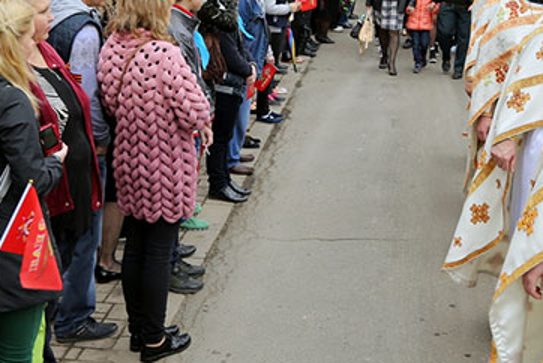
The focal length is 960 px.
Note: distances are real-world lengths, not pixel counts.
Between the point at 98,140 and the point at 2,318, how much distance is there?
138 cm

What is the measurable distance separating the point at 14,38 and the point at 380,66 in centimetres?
1121

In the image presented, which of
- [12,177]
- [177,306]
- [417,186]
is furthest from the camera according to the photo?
[417,186]

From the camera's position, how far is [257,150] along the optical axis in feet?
31.1

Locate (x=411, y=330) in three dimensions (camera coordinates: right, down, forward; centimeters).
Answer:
(78, 83, 539)

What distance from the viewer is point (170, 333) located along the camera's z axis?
5192mm

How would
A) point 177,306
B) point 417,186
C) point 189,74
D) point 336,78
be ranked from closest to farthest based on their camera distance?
point 189,74, point 177,306, point 417,186, point 336,78

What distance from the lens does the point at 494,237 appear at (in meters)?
5.07

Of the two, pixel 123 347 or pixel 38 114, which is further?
pixel 123 347

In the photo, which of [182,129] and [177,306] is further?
[177,306]

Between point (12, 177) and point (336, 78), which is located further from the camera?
point (336, 78)

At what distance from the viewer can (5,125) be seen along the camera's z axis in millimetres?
3524

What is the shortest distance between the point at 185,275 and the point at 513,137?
7.70 feet

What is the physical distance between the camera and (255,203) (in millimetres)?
7818

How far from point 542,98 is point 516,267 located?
126 cm

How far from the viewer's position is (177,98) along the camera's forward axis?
464cm

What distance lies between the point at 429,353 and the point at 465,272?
47 centimetres

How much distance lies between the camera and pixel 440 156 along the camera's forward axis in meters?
9.19

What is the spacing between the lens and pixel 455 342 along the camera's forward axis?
5.23 meters

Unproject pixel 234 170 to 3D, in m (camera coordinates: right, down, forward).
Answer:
(-0.31, -0.11, 8.52)

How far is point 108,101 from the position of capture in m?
4.79

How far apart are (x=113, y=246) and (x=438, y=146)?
4412 mm

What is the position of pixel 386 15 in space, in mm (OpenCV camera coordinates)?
(1678, -2425, 13828)
